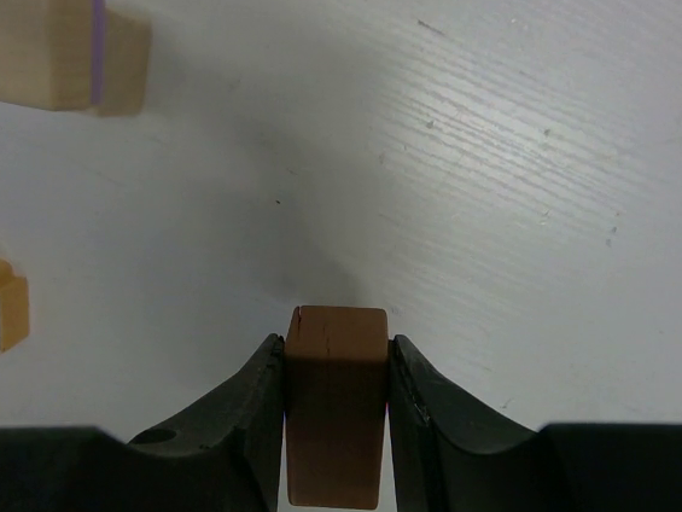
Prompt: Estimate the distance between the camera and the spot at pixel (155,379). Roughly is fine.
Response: 19cm

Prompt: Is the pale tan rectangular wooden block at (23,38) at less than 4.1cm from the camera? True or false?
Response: false

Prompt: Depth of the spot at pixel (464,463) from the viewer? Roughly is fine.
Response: 5cm

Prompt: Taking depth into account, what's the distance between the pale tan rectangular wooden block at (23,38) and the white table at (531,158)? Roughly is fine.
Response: 14cm

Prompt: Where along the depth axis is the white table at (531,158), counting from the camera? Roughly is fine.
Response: 16cm

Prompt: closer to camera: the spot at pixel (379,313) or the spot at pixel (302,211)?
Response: the spot at pixel (379,313)

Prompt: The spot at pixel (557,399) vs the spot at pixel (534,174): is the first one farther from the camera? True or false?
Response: true

